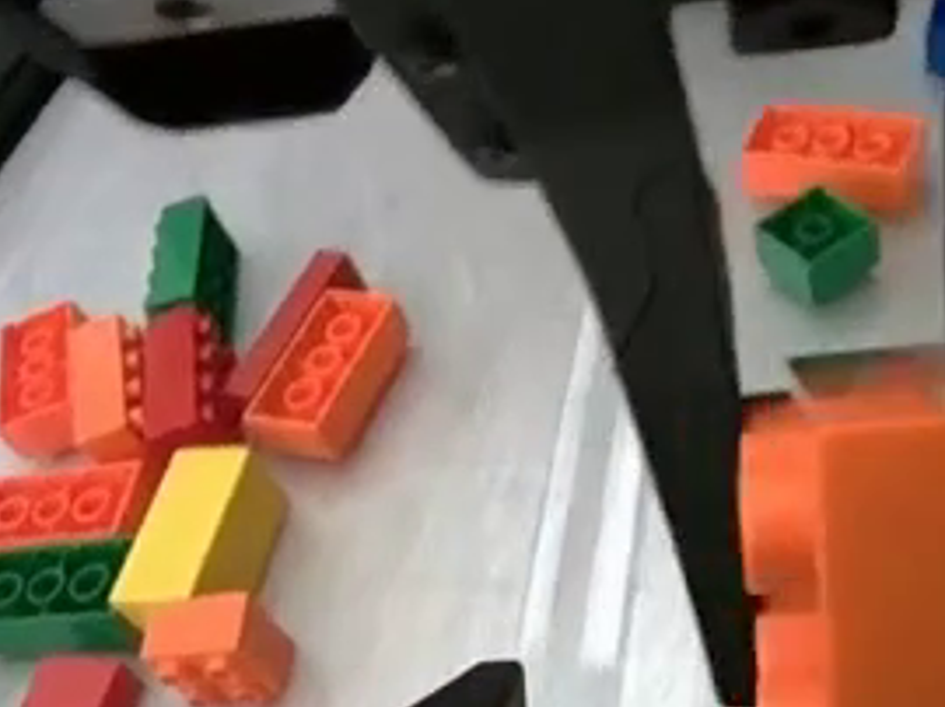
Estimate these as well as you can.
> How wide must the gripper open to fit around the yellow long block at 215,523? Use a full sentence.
Measured across, the yellow long block at 215,523 comes to 3.9 cm.
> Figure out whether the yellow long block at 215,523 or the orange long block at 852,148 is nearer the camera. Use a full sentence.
Measured from the camera, the closer of the orange long block at 852,148 and the yellow long block at 215,523 is the yellow long block.
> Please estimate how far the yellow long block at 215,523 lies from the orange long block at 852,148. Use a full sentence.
The real-world distance between the yellow long block at 215,523 and the orange long block at 852,148 is approximately 26.5 cm.
